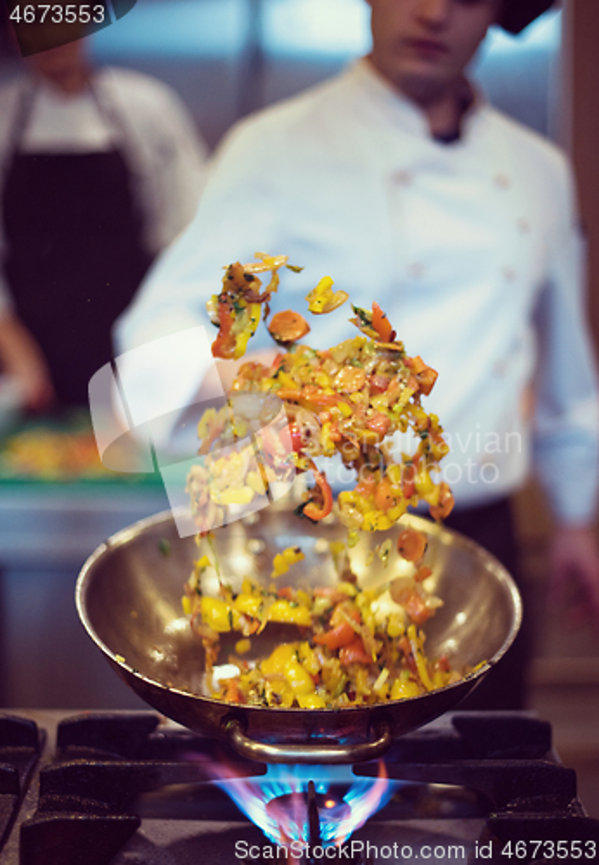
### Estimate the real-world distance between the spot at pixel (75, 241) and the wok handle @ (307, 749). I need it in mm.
About 452 millimetres, straight-line.

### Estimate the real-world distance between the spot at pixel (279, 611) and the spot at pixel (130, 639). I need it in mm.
About 122 millimetres, straight-line.

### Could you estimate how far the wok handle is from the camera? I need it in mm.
Maybe 740 millimetres.

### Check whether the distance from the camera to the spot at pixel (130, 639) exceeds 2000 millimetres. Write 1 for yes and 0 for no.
0

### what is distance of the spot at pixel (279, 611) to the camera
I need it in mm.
I'd say 942 millimetres.

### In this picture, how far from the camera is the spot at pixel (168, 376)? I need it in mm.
922 millimetres from the camera.

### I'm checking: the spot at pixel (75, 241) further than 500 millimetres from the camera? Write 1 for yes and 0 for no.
1

